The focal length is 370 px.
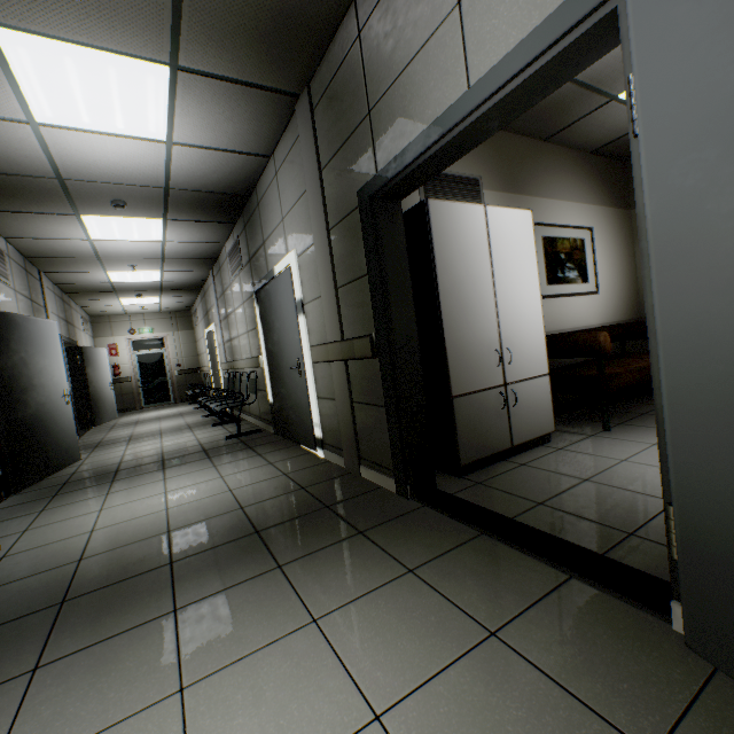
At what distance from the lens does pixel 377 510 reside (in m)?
2.47

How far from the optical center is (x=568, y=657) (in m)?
1.21

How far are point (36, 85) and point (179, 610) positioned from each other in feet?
12.0

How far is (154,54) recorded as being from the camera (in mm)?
2531

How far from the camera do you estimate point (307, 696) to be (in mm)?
1191

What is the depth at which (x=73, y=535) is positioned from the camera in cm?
274

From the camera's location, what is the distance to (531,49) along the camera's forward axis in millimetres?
1391

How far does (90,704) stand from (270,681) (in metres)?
0.63

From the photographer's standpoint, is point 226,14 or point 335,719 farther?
point 226,14

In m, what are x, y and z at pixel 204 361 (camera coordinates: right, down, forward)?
(-5.33, -0.17, 12.05)

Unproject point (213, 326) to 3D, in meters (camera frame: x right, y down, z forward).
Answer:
(-3.76, -1.00, 9.01)

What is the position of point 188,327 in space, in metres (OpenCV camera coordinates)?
(-6.57, -1.46, 13.52)

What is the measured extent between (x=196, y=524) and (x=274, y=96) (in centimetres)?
347

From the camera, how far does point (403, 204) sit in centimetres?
340

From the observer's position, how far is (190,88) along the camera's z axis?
288 cm

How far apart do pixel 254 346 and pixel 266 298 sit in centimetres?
134

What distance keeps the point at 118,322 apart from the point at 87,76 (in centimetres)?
1174

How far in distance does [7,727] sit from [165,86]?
12.3 feet

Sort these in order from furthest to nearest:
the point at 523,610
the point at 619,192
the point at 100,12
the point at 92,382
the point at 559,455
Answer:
the point at 92,382 > the point at 619,192 > the point at 559,455 > the point at 100,12 > the point at 523,610

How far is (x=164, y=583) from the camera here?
1949 mm

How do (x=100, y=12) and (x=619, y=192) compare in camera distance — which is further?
(x=619, y=192)

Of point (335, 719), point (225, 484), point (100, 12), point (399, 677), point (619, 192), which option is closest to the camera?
point (335, 719)
